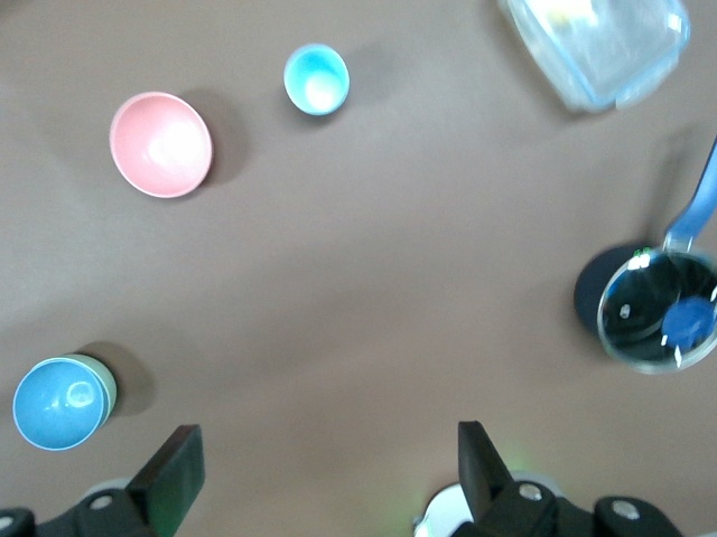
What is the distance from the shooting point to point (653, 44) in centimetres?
51.6

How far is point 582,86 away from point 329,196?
0.350m

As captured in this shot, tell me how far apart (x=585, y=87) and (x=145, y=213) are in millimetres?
623

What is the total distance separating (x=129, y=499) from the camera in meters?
0.107

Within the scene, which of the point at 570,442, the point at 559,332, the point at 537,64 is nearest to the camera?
the point at 537,64

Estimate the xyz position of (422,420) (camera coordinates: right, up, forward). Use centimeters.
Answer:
(10.1, -24.6, 71.0)

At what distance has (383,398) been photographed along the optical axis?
27.70 inches

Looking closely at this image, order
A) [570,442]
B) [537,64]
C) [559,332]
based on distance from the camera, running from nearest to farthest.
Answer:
1. [537,64]
2. [559,332]
3. [570,442]

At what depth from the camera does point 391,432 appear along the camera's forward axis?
71.8cm

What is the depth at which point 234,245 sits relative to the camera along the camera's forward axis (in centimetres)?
65.3

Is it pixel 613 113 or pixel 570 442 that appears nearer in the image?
pixel 613 113

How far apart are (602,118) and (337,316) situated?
46.8 centimetres

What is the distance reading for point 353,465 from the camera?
0.737m

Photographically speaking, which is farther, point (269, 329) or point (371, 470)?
point (371, 470)

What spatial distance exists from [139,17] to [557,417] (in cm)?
85.9

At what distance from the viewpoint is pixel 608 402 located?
27.07 inches

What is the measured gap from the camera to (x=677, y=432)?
695 mm

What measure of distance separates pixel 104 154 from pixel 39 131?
99 mm

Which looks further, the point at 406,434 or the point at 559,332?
the point at 406,434

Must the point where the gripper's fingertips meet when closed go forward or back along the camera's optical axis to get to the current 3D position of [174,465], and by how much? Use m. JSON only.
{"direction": "back", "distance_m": 0.038}

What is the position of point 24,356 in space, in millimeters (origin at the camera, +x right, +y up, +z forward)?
(-561, -144, 715)

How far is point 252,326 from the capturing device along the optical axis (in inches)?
26.90

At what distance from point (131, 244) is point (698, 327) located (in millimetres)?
791

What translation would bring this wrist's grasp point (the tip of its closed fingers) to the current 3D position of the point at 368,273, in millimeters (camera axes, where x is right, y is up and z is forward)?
(21, 55, 490)

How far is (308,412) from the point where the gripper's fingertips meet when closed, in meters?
0.584

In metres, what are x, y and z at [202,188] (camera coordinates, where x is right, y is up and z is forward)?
(-0.234, 0.120, 0.635)

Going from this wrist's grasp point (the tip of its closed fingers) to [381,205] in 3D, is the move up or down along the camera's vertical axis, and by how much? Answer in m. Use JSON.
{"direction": "up", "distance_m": 0.154}
